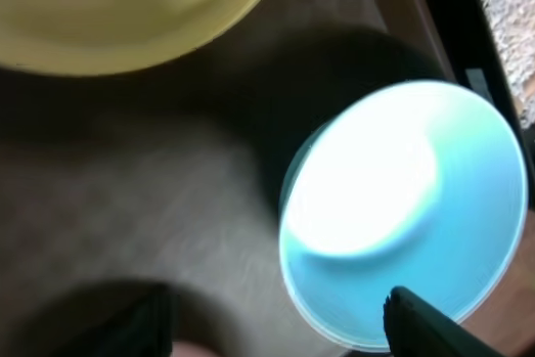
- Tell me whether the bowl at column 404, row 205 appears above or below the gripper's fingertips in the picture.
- Above.
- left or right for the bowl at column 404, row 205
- Right.
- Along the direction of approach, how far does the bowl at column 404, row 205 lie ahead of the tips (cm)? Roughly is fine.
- 10cm.
